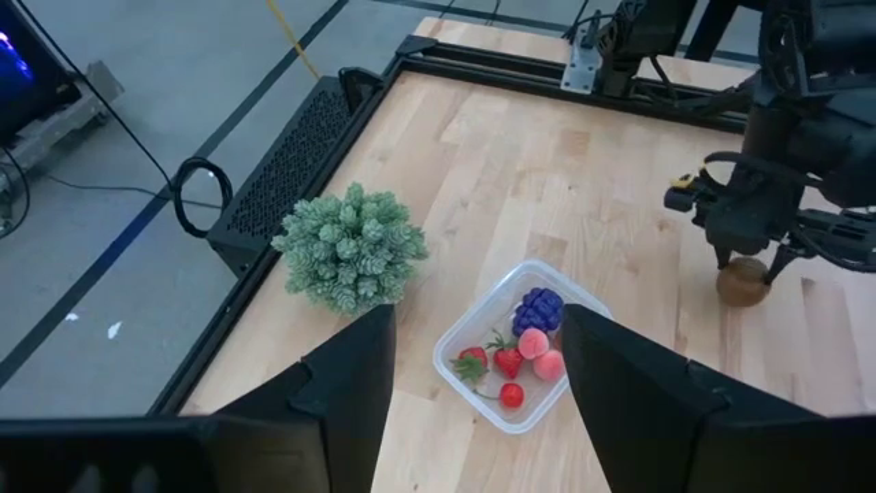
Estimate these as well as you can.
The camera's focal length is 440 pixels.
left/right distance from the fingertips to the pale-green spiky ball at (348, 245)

It comes to 9.9 centimetres to the left.

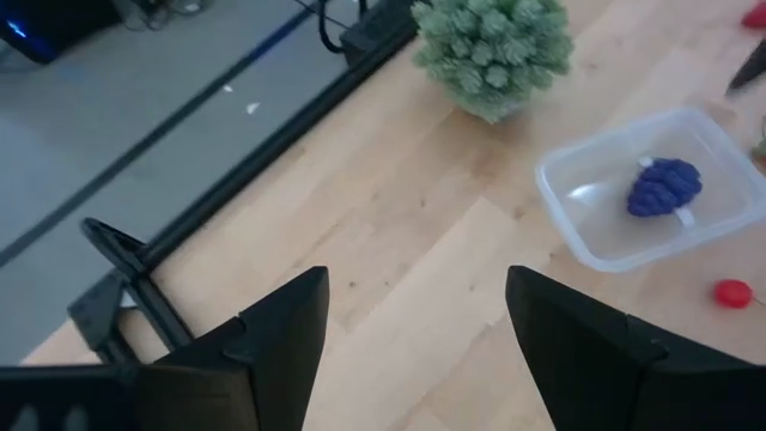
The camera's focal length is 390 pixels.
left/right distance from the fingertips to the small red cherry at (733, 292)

It comes to 28.6 centimetres to the right.

